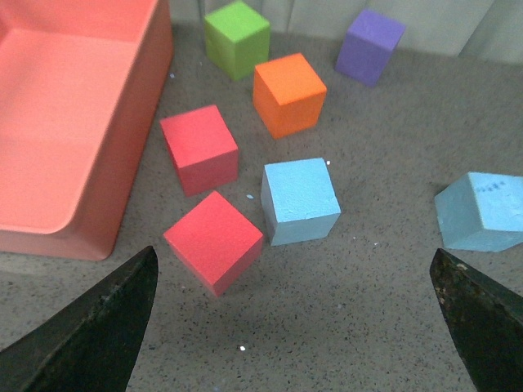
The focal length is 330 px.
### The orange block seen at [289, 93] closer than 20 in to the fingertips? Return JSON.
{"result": true}

